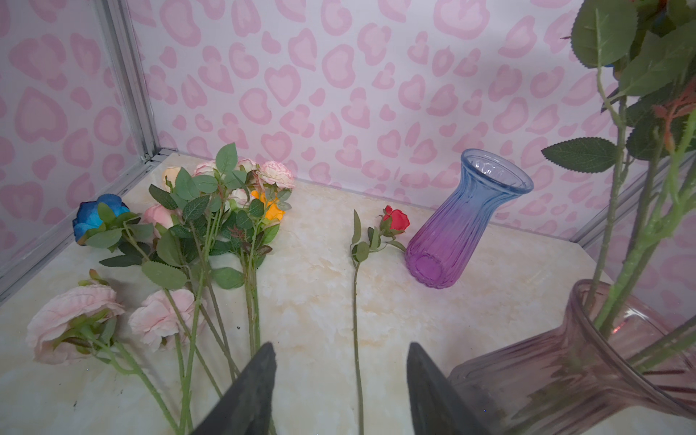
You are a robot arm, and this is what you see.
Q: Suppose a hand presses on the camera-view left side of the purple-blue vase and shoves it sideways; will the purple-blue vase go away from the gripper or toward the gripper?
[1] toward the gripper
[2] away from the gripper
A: [2]
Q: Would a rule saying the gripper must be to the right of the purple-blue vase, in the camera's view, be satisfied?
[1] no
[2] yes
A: [1]
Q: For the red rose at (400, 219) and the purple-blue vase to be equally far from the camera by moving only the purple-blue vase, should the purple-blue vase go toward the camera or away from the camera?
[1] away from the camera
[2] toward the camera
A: [1]
